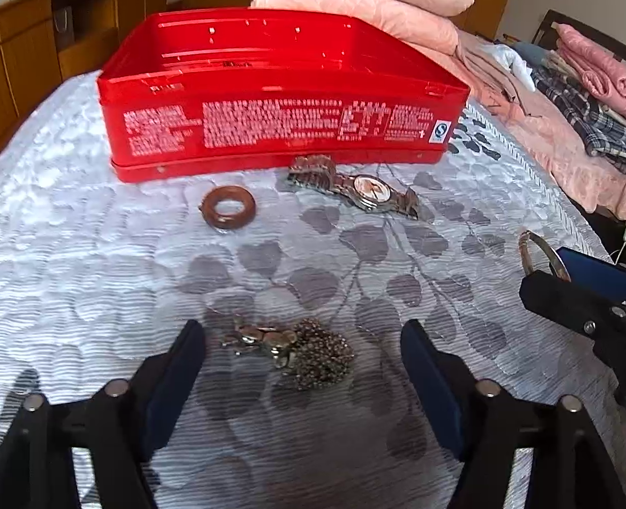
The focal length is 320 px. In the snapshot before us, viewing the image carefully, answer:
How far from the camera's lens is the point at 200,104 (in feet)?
0.484

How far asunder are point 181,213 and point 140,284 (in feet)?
0.160

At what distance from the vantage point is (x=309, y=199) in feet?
0.614

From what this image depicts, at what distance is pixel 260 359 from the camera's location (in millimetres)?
123

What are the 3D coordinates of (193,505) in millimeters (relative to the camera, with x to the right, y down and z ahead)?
(-41, 90, 81)

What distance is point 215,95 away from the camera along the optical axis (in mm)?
146

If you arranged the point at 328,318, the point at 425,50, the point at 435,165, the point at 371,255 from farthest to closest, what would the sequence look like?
the point at 425,50, the point at 435,165, the point at 371,255, the point at 328,318

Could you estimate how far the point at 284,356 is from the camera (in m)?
0.124

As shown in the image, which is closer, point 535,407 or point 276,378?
point 535,407

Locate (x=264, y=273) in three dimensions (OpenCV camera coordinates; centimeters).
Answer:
(-2.3, 0.9, 15.0)

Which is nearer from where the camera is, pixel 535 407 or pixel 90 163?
pixel 535 407

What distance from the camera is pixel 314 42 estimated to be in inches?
13.07

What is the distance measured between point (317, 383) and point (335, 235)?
0.082 metres

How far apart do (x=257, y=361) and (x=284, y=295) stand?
0.113 ft

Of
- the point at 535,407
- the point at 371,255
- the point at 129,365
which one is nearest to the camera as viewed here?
the point at 535,407

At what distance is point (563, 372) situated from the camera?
0.137 m

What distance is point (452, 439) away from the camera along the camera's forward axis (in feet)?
0.214

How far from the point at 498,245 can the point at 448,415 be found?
15.8 centimetres

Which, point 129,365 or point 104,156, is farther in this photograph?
point 104,156

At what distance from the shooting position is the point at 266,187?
18.8 cm

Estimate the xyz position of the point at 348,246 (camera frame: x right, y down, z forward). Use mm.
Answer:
(19, -4, 169)

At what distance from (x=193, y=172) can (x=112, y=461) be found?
0.168 metres

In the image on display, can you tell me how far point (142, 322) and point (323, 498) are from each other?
0.103m
